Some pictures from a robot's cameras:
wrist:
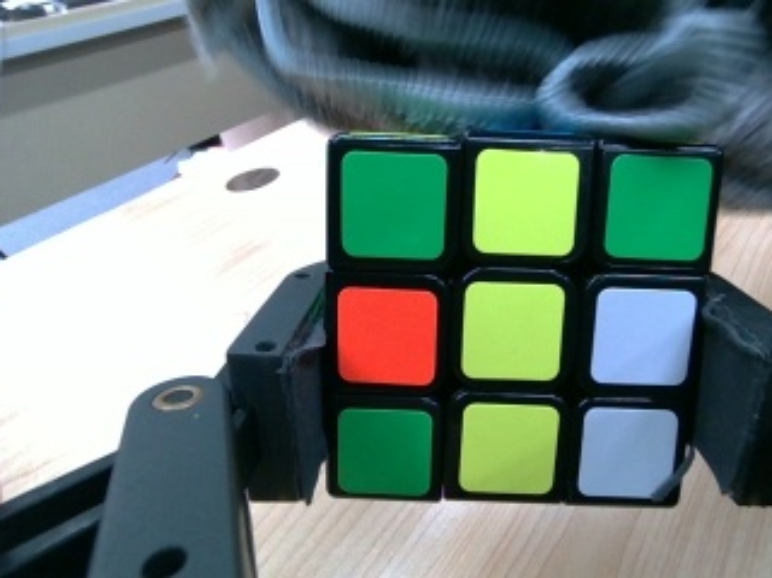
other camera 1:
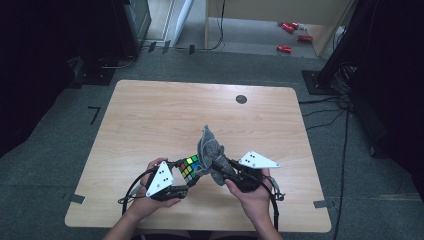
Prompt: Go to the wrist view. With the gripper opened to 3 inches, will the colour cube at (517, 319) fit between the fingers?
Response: yes

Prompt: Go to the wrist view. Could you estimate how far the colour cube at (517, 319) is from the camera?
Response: I'd say 3.3 inches.

